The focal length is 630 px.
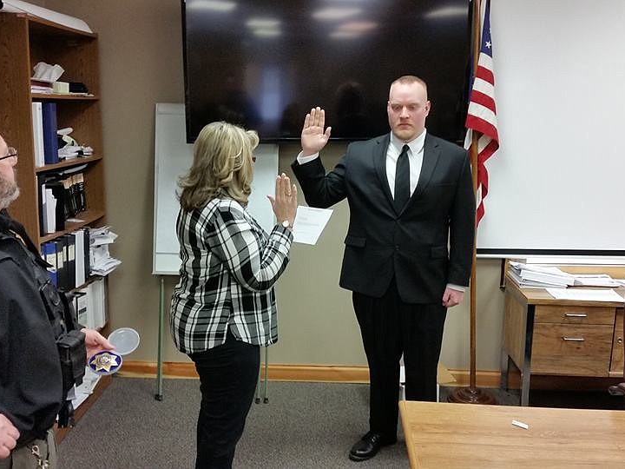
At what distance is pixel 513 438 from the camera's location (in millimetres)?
1514

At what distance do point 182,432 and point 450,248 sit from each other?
5.04 feet

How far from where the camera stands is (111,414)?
10.4 feet

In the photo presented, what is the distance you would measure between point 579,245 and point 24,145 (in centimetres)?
280

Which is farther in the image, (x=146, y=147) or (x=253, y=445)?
(x=146, y=147)

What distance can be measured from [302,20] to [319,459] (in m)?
2.10

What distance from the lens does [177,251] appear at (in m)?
3.37

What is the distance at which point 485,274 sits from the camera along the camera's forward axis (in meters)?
3.48

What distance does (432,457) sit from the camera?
1423mm

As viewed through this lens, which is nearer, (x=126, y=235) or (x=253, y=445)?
(x=253, y=445)

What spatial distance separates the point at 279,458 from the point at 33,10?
2.20 m

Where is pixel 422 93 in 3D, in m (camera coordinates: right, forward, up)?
(0.43, 2.45, 0.55)

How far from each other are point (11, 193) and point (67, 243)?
162 centimetres

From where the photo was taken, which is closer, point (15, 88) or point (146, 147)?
point (15, 88)

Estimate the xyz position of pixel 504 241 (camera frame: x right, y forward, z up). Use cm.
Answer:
(105, 343, -4)

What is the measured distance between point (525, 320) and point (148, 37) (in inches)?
95.2

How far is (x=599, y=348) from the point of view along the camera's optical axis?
3018 mm

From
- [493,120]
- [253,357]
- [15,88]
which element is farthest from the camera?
[493,120]

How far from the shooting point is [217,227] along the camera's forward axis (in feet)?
6.24

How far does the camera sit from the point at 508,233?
3.42 m

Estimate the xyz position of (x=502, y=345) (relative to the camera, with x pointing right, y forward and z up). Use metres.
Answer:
(1.07, 3.55, -0.63)

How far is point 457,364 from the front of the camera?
361cm

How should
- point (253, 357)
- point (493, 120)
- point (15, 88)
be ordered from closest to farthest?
point (253, 357)
point (15, 88)
point (493, 120)
